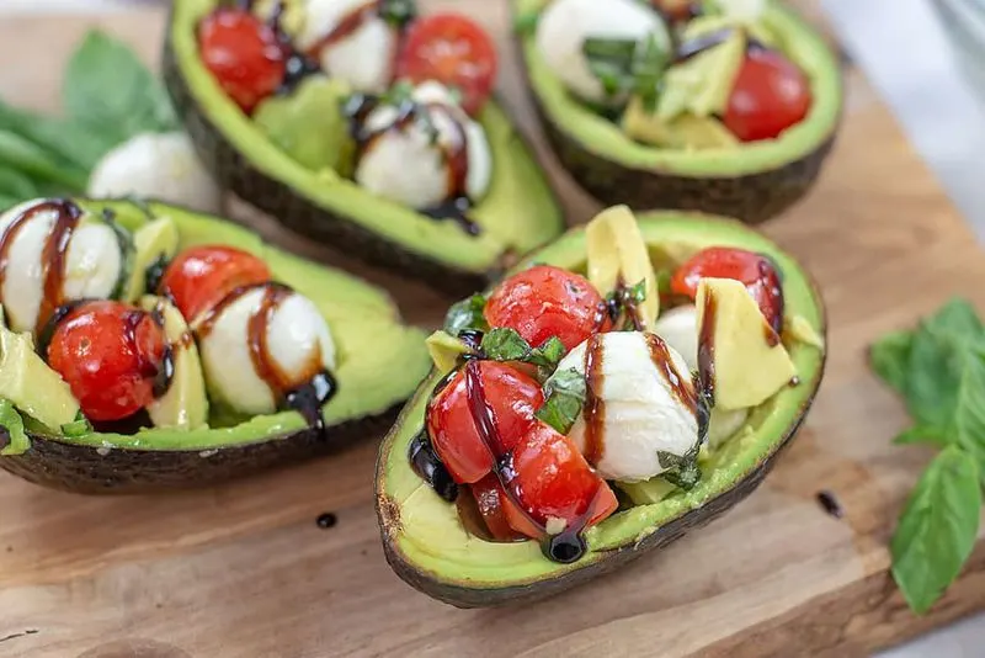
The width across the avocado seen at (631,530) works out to 61 mm.
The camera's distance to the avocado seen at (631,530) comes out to 337 mm.
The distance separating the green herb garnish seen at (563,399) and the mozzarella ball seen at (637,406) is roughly 14 mm.
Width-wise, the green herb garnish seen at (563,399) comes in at 8 mm.
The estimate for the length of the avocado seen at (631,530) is 98 mm.
